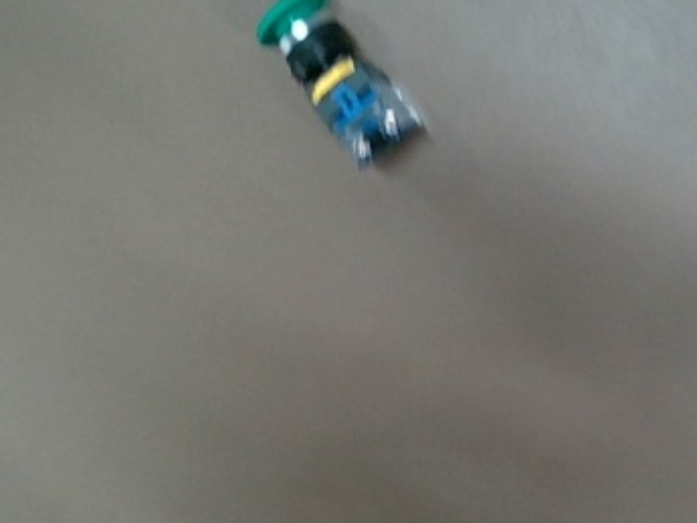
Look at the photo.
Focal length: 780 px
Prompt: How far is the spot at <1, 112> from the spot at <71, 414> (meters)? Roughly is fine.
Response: About 0.17 meters.

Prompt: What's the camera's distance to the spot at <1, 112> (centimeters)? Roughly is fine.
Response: Depth: 44 centimeters.

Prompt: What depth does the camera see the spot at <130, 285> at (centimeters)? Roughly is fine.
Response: It's 44 centimeters away.

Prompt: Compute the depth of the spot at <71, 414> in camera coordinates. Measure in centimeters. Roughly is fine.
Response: 47 centimeters from the camera.

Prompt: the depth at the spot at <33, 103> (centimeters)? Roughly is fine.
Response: Looks like 44 centimeters.

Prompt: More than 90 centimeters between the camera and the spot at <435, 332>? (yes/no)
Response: No

